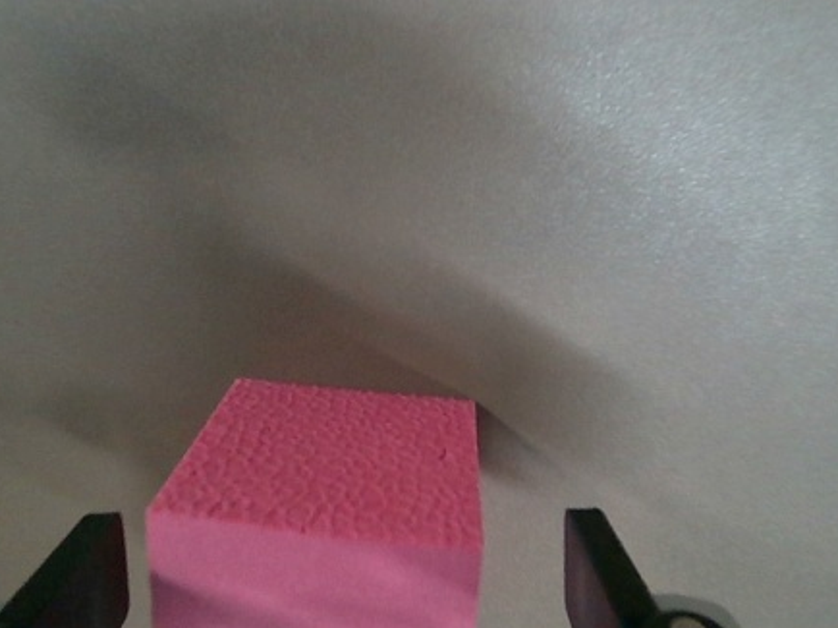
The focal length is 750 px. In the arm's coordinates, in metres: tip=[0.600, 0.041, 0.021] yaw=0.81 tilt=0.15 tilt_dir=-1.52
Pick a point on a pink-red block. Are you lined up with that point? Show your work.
Pink-red block: at (323, 536)
Where the gripper would land: (347, 520)
Offset right in the picture ~ 0.003 m
Offset up in the picture ~ 0.021 m, after correcting for the viewing angle (in raw pixels, the point is below the landing spot)
Picture right, in the arm's axes = (cos(yaw), sin(yaw)) = (cos(0.81), sin(0.81)) = (0.689, 0.724)
Picture up, in the arm's axes = (-sin(yaw), cos(yaw)) = (-0.724, 0.689)
Move = offset right * picture right + offset up * picture up = 0.003 * (0.689, 0.724) + 0.021 * (-0.724, 0.689) = (-0.013, 0.017) m
Target = tip + move = (0.600, 0.041) + (-0.013, 0.017) = (0.587, 0.058) m
Length of the move = sqrt((-0.013)**2 + 0.017**2) = 0.021 m
Lined up (within 0.02 m)? 0.021 >= 0.02, so no
